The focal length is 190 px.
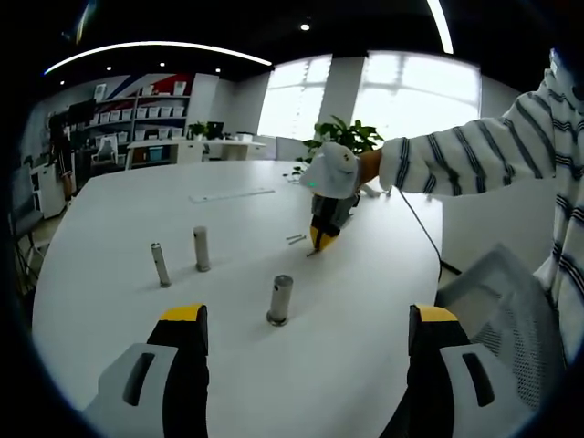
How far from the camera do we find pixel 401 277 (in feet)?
1.099

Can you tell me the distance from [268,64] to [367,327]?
483.1cm

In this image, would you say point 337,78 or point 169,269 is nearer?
point 169,269

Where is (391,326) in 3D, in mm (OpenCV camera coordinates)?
(122, 146, 223)

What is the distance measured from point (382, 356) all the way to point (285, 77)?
4628 mm

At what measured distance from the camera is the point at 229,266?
0.278 m

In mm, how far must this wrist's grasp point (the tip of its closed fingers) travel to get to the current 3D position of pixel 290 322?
116

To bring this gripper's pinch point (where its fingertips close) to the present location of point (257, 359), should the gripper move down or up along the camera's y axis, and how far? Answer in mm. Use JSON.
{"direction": "down", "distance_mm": 82}

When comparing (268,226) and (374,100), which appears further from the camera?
(374,100)

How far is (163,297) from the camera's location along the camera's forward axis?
0.608 feet

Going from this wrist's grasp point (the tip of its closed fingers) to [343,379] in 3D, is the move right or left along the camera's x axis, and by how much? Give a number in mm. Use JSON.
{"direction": "right", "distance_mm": 37}

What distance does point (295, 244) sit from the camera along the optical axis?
14.95 inches

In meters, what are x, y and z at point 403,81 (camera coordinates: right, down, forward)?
(1.373, -1.949, 1.859)

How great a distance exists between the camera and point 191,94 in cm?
365.8

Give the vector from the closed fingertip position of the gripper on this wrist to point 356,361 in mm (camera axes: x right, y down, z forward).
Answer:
(55, 98, 54)

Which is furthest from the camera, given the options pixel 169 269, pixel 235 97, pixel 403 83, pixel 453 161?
pixel 235 97

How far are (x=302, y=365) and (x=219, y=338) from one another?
9.3 centimetres

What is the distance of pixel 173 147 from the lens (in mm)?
2522

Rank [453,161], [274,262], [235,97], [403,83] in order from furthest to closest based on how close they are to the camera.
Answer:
[235,97] > [403,83] > [274,262] > [453,161]

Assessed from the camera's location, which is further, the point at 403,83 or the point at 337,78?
the point at 337,78

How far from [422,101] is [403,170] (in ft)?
8.394

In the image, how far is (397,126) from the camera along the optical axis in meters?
2.118

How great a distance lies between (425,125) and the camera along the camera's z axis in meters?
1.859

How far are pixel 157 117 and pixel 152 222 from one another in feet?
16.797

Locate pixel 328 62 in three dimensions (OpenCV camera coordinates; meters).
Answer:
(0.432, -2.922, 2.592)

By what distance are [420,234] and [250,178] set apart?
0.703m

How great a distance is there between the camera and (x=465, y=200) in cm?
166.9
